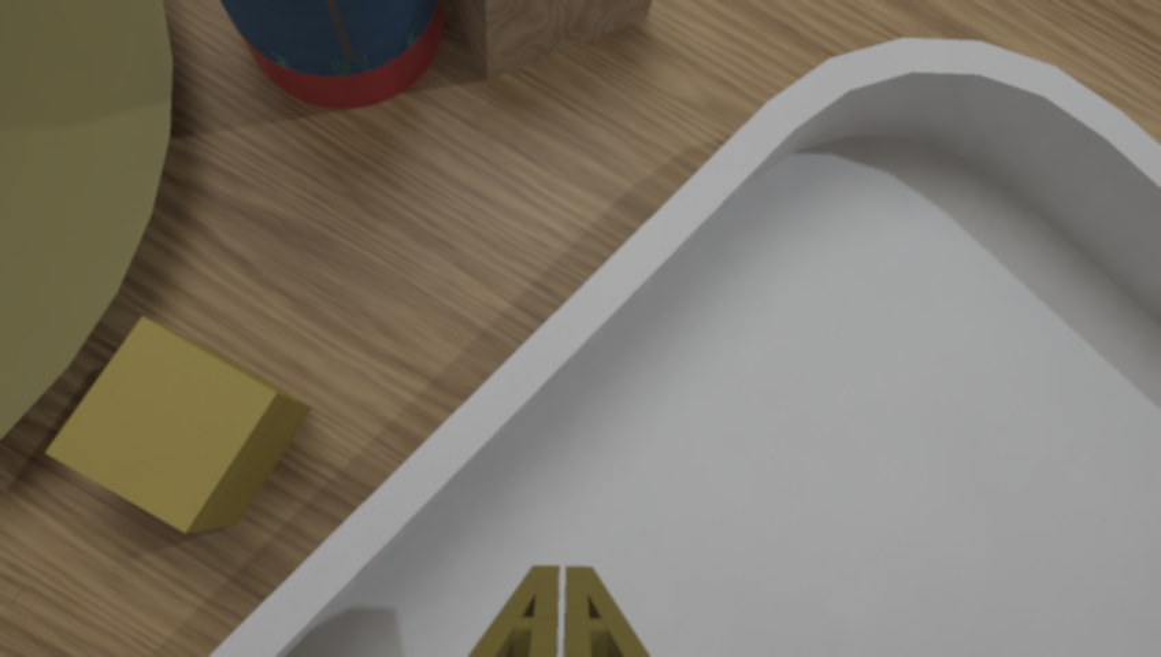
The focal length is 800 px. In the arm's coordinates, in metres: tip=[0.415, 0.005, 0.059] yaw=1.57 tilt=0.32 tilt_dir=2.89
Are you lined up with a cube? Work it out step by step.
Cube: pixel (180, 430)
Going straight down, the gripper lands at: (543, 572)
Error right in the picture ≈ -0.066 m
Error up in the picture ≈ 0.025 m
Picture right, in the arm's axes = (cos(yaw), sin(yaw)) = (cos(1.57), sin(1.57)) = (0.001, 1.000)
Picture up, in the arm's axes = (-sin(yaw), cos(yaw)) = (-1.000, 0.001)
Move = error right × picture right + error up × picture up = -0.066 × (0.001, 1.000) + 0.025 × (-1.000, 0.001) = (-0.025, -0.066) m
New position = tip + move = (0.415, 0.005) + (-0.025, -0.066) = (0.390, -0.061) m
Length of the move = √((-0.025)² + (-0.066)²) = 0.071 m
Lined up (within 0.02 m)? 0.071 ≥ 0.02, so no
